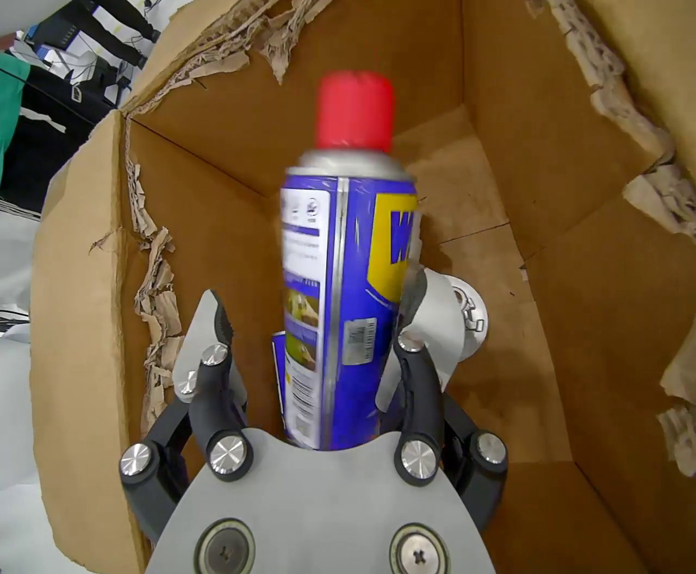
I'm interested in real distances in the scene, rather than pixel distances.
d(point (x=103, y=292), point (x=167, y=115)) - 0.13 m
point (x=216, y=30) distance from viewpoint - 0.14 m
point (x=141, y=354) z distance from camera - 0.15 m
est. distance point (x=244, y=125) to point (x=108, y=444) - 0.22 m
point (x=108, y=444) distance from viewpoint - 0.13 m
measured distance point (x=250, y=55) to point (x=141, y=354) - 0.19 m
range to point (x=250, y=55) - 0.16 m
